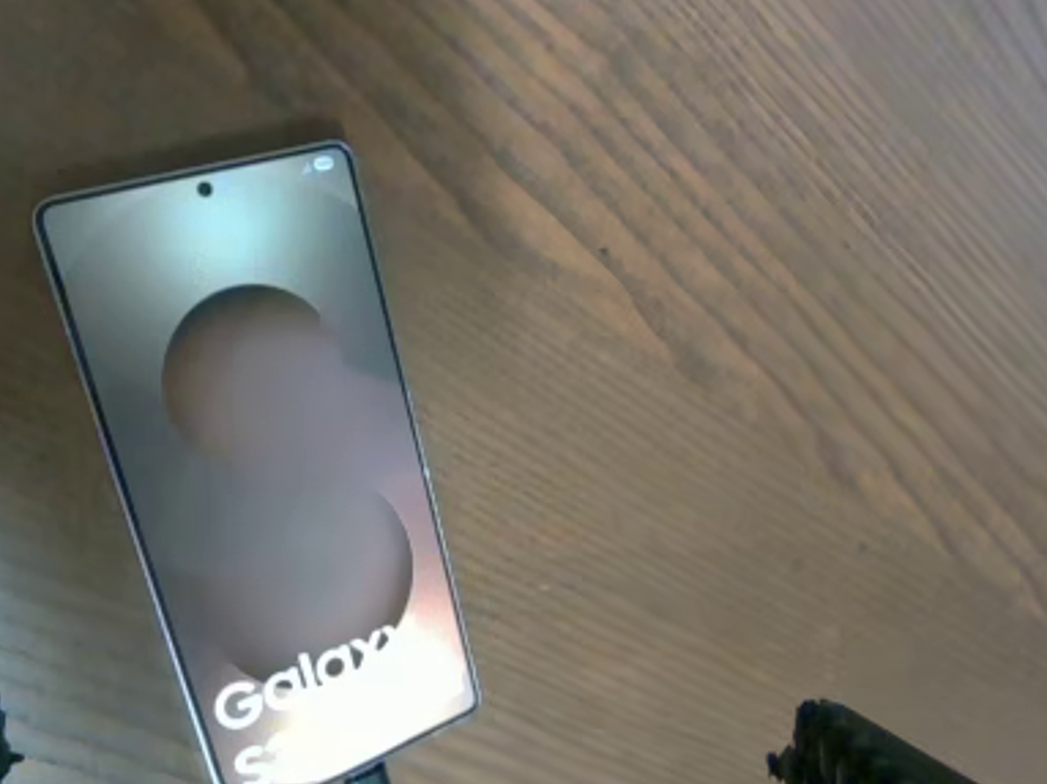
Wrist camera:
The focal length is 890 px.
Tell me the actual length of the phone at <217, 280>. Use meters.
Roughly 0.158 meters.
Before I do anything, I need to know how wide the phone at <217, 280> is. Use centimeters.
Roughly 7.6 centimeters.
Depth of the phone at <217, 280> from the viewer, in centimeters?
Roughly 20.9 centimeters.
